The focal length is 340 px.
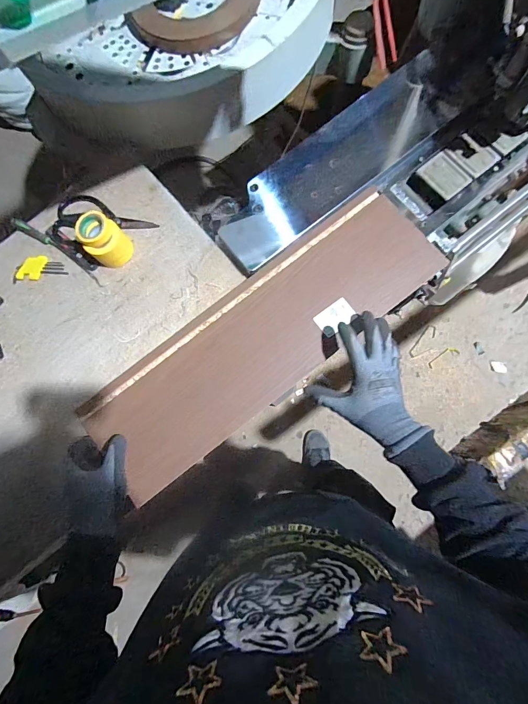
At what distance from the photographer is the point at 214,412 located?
551 millimetres

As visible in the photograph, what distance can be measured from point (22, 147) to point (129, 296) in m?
1.868

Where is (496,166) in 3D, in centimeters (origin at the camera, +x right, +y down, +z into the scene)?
(39.6, -31.6, 60.3)

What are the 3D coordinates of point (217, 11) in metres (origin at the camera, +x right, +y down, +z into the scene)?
(-0.095, -0.676, 0.699)

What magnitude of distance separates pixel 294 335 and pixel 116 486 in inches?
13.18

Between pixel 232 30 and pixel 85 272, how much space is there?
55.9 cm

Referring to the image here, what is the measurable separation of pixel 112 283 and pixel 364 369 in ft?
1.509

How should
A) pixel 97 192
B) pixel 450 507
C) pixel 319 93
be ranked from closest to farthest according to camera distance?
1. pixel 450 507
2. pixel 97 192
3. pixel 319 93

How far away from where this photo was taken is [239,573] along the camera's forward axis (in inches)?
12.40

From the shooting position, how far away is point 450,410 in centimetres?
149.7

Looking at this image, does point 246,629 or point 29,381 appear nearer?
point 246,629

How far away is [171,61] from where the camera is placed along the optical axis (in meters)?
0.686

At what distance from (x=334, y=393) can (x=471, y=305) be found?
52.57 inches

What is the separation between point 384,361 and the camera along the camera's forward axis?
498mm

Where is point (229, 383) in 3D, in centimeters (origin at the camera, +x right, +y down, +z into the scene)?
(-5.6, 5.2, 55.6)

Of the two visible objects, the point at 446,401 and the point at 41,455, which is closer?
the point at 41,455

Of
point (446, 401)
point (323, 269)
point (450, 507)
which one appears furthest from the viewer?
point (446, 401)

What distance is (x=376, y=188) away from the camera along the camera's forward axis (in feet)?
1.932

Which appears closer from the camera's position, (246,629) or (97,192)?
(246,629)

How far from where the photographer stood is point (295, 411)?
1.493m

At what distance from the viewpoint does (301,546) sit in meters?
0.349

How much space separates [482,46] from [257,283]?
0.577 meters

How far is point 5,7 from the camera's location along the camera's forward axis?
0.959ft
